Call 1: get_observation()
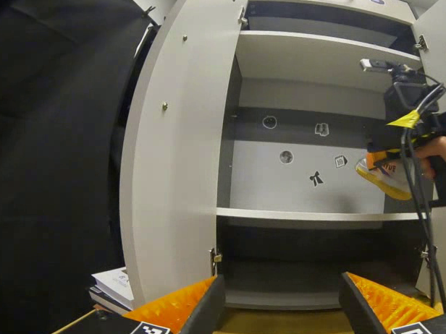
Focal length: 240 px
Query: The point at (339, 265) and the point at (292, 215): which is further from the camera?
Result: The point at (339, 265).
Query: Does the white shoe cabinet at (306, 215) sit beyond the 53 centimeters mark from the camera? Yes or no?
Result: No.
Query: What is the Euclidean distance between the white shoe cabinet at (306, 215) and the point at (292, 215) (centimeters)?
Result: 2.4 centimeters.
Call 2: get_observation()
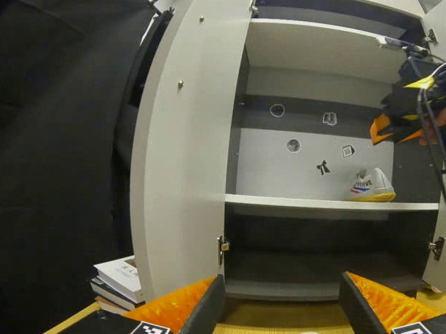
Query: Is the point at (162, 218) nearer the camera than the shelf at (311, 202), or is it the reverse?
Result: The point at (162, 218).
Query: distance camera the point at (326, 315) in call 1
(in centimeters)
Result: 41.8 centimeters.
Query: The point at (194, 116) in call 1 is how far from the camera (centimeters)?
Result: 30.8 centimeters.
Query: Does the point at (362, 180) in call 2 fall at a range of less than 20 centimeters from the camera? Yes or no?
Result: No.
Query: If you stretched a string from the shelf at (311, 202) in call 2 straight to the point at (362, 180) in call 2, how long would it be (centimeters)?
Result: 16.1 centimeters.
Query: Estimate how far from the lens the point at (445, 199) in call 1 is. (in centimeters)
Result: 18.2 centimeters.
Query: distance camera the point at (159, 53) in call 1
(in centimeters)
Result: 18.7 centimeters.
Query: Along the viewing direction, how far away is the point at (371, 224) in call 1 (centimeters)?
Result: 54.7 centimeters.
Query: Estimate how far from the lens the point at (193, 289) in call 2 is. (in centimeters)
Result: 12.7 centimeters.
